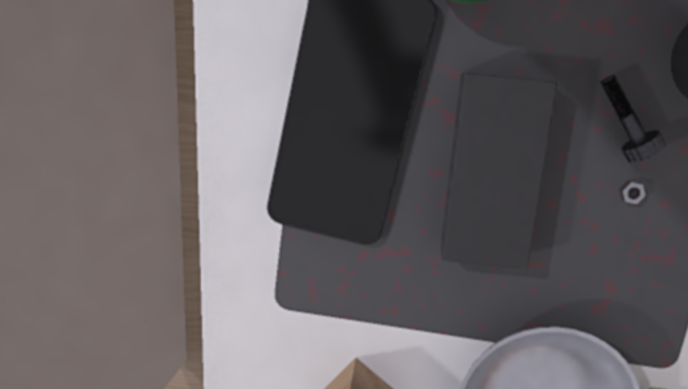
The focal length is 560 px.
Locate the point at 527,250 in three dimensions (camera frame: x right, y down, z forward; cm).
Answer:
(11.3, 3.5, 33.3)

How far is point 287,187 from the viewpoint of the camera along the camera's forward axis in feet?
1.187

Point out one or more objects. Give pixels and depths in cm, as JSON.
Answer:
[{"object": "phone", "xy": [349, 106], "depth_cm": 34.6}, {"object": "nut", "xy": [638, 193], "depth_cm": 34.0}, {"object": "bolt", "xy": [631, 125], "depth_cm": 32.0}]

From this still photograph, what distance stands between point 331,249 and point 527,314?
0.141 m

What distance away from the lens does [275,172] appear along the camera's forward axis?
361 millimetres

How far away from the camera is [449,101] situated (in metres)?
0.346

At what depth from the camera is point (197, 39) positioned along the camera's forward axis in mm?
357

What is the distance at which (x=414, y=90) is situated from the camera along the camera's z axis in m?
0.339

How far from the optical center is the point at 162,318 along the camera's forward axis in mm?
1121

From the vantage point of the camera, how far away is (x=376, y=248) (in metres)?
0.372

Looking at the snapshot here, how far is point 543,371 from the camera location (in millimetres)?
373

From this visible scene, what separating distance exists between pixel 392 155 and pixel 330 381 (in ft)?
0.558

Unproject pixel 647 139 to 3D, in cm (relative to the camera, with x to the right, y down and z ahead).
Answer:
(18.2, -3.3, 31.9)
